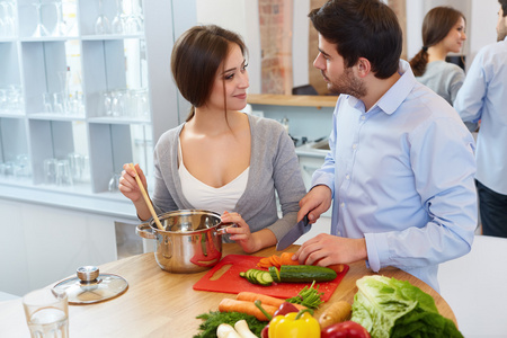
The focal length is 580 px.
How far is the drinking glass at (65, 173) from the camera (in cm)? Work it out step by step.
Edges: (63, 159), (63, 185)
Actual size ~ 18.8 cm
Size in the image = 185 - 159 = 26 px
Depth = focal length * actual size / size in the image = 580 * 18.8 / 26 = 419.4 cm
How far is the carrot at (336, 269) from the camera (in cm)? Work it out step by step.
Edges: (326, 267), (344, 265)
Actual size ~ 5.6 cm
Size in the image = sqrt((344 - 326)**2 + (267 - 265)**2) = 18 px
Depth = focal length * actual size / size in the image = 580 * 5.6 / 18 = 180.4 cm
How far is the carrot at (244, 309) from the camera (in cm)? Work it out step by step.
Edges: (220, 301), (272, 314)
Actual size ~ 14.3 cm
Size in the image = sqrt((272 - 220)**2 + (314 - 301)**2) = 54 px
Depth = focal length * actual size / size in the image = 580 * 14.3 / 54 = 153.6 cm
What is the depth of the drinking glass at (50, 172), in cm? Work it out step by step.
Edges: (50, 158), (49, 184)
Actual size ~ 18.9 cm
Size in the image = sqrt((50 - 49)**2 + (184 - 158)**2) = 26 px
Depth = focal length * actual size / size in the image = 580 * 18.9 / 26 = 421.6 cm
